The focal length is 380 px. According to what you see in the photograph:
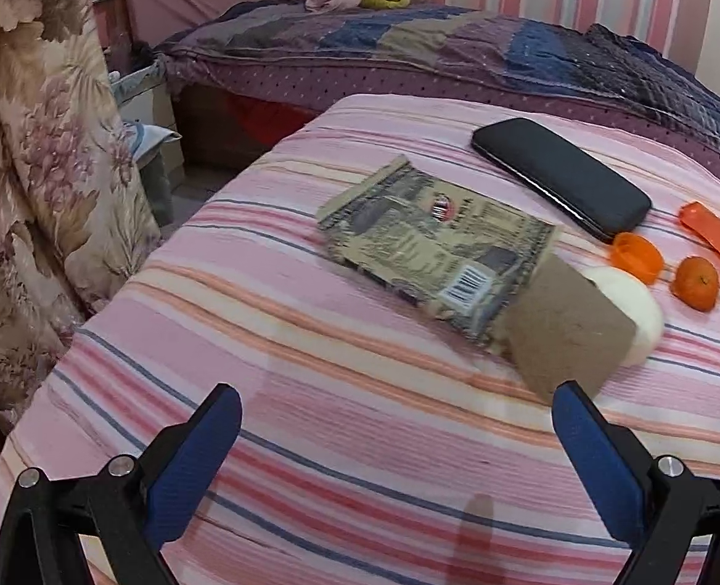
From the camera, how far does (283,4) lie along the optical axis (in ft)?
4.068

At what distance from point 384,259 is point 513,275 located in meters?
0.069

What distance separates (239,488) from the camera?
12.5 centimetres

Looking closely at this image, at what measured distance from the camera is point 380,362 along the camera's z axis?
165mm

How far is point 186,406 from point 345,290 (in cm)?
9.7

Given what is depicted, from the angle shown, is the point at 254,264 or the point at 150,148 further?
the point at 150,148

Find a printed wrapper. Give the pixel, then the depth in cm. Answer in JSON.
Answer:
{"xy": [432, 252], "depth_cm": 20.7}

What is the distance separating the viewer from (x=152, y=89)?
3.194 ft

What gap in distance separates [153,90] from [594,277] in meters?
1.309

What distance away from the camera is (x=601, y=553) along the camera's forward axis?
0.317 feet

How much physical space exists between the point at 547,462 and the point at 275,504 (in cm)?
10.6

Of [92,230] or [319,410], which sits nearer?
[319,410]

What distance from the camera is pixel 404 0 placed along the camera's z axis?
142.2 cm

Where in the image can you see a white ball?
[637, 314]

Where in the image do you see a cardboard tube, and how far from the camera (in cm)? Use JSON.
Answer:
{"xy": [569, 325], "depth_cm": 13.9}

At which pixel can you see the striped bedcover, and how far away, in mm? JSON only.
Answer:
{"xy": [283, 381], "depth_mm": 158}

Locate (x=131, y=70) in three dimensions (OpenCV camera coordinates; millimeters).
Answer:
(-782, -719, 940)

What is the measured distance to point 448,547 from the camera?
0.109 m

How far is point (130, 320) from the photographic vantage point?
0.591 feet

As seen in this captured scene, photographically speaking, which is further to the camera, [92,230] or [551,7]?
[551,7]

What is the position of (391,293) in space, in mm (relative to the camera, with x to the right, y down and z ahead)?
(16, 0, 192)
